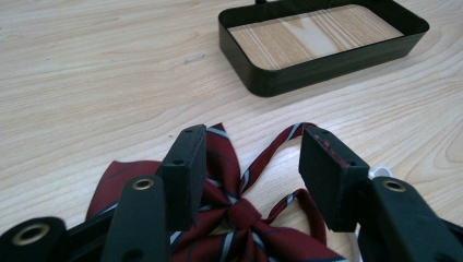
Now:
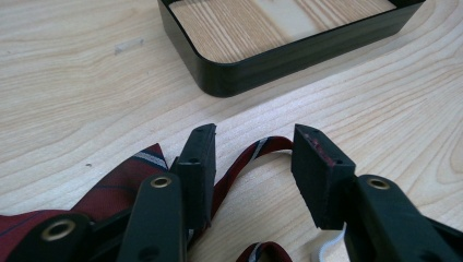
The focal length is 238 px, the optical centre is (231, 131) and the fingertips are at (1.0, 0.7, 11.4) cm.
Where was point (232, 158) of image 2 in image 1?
[270, 140]
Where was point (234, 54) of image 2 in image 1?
[274, 66]
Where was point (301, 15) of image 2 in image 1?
[326, 40]
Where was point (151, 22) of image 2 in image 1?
[209, 42]
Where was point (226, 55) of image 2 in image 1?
[269, 66]
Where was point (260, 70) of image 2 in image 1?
[294, 77]
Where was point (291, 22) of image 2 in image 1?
[317, 44]
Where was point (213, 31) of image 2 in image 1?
[258, 49]
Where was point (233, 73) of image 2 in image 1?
[274, 79]
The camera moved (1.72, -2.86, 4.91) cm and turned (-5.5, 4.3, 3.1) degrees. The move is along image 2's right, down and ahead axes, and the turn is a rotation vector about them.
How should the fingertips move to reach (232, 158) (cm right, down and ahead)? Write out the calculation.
In image 1: (270, 140)
Lens distortion: small
Without the rotation = (270, 140) rotated by (5.5, -4.3, -3.1) degrees = (252, 116)
Shift in y = 116 − 158 = -42 px
Pixels from centre = 116 − 131 = -15 px
Depth = (focal length × move down − pixels from centre × move ahead) / shift = (238 × (-2.86) − (-15) × 4.91) / (-42) = (-680.68 − (-73.65)) / (-42) = -607.03 / (-42) = 14.5 cm
Right of the camera = (x − centre x) × depth / focal length = (232 − 231) × 14.5 / 238 = 0.1 cm
Down from the camera = (y − centre y) × depth / focal length = (158 − 131) × 14.5 / 238 = 1.6 cm
From the fingertips = (right, down, depth) − fingertips = (0.1, 1.6, 14.5) − (1.0, 0.7, 11.4) = (-0.9, 0.9, 3.1) cm
Between the fingers? no
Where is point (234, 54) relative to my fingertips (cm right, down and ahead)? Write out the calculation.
In image 1: (274, 66)
Lens distortion: small
Without the rotation = (274, 66) rotated by (5.5, -4.3, -3.1) degrees = (253, 40)
Shift in x = 253 − 234 = 19 px
Pixels from centre = 253 − 231 = 22 px
Depth = (focal length × move right − pixels from centre × move ahead) / shift = (238 × 1.72 − 22 × 4.91) / 19 = (409.36 − 108.02) / 19 = 301.34 / 19 = 15.9 cm
Right of the camera = (x − centre x) × depth / focal length = (234 − 231) × 15.9 / 238 = 0.2 cm
Down from the camera = (y − centre y) × depth / focal length = (54 − 131) × 15.9 / 238 = -5.1 cm
From the fingertips = (right, down, depth) − fingertips = (0.2, -5.1, 15.9) − (1.0, 0.7, 11.4) = (-0.8, -5.8, 4.5) cm
Between the fingers? no
